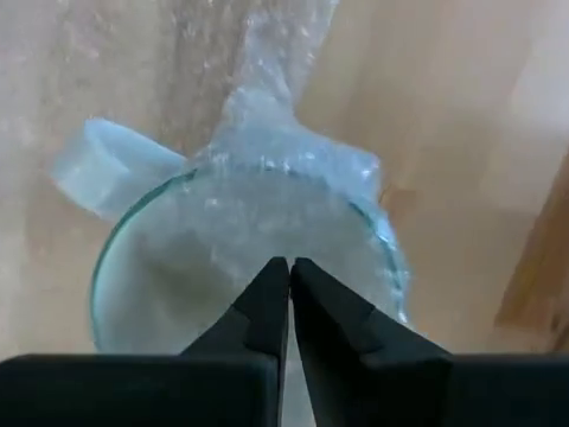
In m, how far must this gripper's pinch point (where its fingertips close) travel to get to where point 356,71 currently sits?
0.093

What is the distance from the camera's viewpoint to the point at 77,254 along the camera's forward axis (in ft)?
0.538

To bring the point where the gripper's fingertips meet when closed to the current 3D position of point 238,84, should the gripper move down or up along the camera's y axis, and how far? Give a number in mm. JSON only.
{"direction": "up", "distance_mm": 70}

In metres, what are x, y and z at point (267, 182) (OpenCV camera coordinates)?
(-0.004, -0.008, 0.096)

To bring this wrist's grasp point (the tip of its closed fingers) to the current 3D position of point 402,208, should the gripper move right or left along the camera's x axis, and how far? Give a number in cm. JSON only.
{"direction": "right", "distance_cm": 4.9}

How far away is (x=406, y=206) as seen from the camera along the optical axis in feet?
0.591

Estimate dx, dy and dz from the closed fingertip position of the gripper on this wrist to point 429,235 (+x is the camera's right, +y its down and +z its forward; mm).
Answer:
(64, -8, 77)

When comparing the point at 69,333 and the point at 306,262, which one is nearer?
the point at 306,262

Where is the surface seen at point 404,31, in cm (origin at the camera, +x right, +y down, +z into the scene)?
(4.8, -7.2, 15.5)

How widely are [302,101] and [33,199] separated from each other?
11.9cm

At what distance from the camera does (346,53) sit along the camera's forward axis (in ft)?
0.507

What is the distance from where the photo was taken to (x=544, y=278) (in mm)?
205

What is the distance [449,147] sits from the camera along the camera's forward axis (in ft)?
0.570

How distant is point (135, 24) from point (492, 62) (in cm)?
14.5

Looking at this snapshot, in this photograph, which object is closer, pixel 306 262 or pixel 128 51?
pixel 306 262

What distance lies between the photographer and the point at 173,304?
9.7 cm

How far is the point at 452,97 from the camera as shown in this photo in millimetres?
167

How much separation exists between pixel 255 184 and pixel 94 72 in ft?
0.305

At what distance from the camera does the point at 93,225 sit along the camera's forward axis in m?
0.161

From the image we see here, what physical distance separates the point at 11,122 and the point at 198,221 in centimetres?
10.5

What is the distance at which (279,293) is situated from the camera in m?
0.080

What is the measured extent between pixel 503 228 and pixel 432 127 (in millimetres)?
65

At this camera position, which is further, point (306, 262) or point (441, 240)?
point (441, 240)

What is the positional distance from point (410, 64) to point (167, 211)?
12.1cm

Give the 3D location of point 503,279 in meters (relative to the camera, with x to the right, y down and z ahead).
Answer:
(0.112, 0.034, 0.201)
